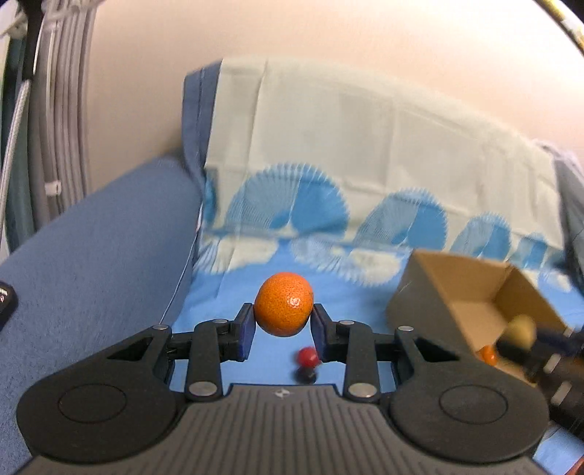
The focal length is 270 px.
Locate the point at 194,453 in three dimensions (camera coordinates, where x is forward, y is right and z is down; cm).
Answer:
(3.9, -1.7, 4.0)

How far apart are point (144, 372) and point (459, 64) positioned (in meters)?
1.01

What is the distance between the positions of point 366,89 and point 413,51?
303 mm

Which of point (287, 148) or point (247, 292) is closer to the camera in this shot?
point (247, 292)

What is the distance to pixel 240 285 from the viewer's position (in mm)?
473

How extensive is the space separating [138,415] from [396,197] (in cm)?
65.0

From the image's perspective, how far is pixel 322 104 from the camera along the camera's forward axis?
0.53 meters

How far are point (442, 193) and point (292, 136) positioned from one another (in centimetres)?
41.0

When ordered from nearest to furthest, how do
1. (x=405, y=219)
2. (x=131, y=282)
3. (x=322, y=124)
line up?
(x=131, y=282), (x=322, y=124), (x=405, y=219)

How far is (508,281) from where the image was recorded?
431 mm

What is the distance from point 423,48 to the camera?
22.90 inches

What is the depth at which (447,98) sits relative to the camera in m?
0.55

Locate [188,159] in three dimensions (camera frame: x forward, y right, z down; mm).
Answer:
(538, -206, -182)

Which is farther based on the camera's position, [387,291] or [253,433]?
[387,291]

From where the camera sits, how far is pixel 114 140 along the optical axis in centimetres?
68.2

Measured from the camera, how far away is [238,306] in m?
0.43

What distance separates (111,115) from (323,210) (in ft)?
2.30

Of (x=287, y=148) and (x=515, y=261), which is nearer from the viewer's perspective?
(x=287, y=148)

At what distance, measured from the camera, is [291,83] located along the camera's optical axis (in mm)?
517

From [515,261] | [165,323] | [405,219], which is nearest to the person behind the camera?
[165,323]

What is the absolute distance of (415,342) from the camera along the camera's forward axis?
8.5cm

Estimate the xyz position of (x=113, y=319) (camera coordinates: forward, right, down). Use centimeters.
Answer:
(21.9, -16.6, 7.2)

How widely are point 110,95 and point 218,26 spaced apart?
15.27 inches
